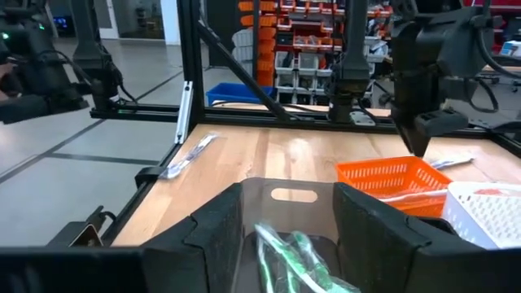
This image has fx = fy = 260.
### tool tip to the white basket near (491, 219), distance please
0.370 metres.

